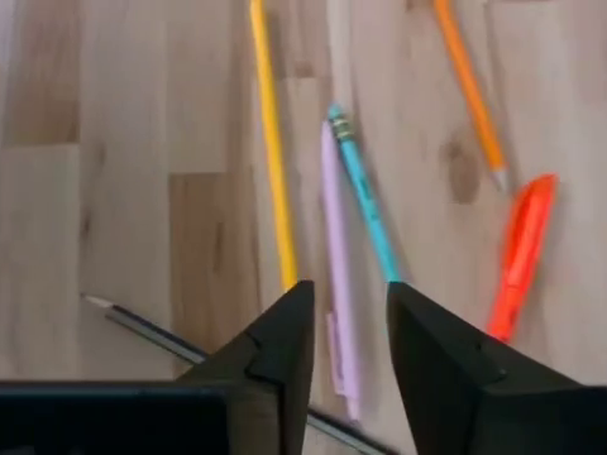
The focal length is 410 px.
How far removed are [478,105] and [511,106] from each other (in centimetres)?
2.0

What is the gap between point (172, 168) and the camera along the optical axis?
0.209m

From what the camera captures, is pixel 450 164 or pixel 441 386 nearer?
pixel 441 386

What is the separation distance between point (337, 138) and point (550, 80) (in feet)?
0.410

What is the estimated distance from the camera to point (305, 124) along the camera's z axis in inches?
8.43

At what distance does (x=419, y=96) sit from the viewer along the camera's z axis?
0.217 m

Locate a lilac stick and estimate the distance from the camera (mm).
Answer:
(335, 240), 203 mm

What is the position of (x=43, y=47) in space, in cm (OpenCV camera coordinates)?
(-13.4, -9.3, 21.7)

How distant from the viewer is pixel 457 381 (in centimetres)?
6.6

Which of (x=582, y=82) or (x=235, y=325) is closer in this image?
(x=235, y=325)

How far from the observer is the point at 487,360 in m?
0.065

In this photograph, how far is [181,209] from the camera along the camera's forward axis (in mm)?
207

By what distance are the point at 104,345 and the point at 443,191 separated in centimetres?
18.4

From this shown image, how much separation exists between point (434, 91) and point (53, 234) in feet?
0.681

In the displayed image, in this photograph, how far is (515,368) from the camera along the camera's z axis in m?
0.062

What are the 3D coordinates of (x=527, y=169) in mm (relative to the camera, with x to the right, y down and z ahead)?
(120, -31, 213)

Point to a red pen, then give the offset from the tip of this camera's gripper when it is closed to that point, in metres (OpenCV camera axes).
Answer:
[522, 253], offset (0.093, -0.007, 0.088)

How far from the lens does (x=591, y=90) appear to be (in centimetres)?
22.0

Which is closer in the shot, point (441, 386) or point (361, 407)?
point (441, 386)
